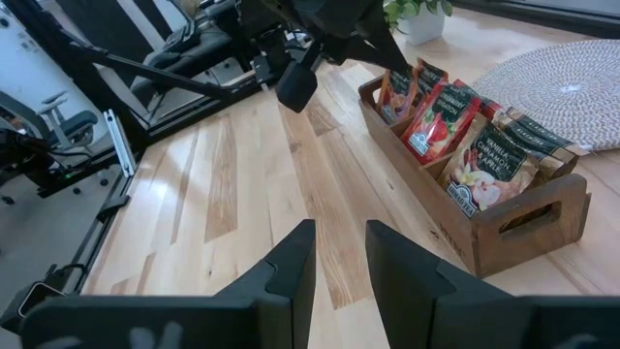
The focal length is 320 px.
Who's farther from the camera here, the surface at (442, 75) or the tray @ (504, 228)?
The surface at (442, 75)
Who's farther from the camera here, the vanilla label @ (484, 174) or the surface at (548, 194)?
The vanilla label @ (484, 174)
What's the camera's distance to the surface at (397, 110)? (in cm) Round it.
34 cm
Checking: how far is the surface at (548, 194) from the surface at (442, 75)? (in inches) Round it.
7 in
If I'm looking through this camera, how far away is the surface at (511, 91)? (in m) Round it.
0.35 m
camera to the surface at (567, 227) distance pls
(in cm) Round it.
21 cm
